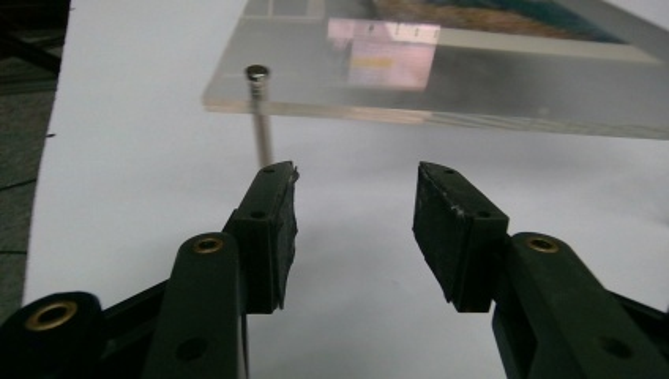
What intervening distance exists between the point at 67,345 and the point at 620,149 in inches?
10.77

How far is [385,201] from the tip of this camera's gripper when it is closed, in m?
0.056

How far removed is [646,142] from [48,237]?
0.329 m

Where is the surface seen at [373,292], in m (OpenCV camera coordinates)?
(0.016, 0.042, 0.139)

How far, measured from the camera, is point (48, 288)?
0.421 ft

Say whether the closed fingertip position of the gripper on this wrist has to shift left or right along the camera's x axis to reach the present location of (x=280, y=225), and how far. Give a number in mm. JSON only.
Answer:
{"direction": "left", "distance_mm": 22}

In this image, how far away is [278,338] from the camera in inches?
4.90

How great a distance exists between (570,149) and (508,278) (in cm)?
17.4

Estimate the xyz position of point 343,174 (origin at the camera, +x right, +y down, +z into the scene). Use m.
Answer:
(0.004, -0.008, 0.176)

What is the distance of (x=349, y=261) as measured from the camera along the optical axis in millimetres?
147

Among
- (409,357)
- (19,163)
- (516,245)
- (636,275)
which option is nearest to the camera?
(516,245)

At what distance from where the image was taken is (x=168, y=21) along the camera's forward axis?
0.236 metres

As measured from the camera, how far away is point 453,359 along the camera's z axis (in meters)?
0.128

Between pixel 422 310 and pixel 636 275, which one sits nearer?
pixel 422 310

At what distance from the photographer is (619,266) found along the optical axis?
0.160m

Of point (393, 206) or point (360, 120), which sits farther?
point (360, 120)

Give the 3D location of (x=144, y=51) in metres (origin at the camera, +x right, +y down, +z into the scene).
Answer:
(-0.120, -0.087, 0.215)

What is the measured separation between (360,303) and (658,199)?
181 millimetres

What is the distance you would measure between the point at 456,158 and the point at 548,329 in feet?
0.472

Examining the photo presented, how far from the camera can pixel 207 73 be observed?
209 mm

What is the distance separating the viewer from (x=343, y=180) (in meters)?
0.173

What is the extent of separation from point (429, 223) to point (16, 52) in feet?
5.212

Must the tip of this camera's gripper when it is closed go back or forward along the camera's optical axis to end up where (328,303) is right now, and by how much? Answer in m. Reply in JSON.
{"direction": "forward", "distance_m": 0.021}

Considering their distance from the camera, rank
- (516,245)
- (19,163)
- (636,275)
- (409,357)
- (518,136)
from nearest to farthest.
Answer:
(516,245) < (409,357) < (636,275) < (518,136) < (19,163)

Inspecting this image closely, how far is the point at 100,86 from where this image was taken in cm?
19.3

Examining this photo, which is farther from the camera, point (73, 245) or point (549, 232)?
point (549, 232)

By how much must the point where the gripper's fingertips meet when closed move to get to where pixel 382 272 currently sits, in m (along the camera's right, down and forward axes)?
(0.011, 0.028, 0.032)
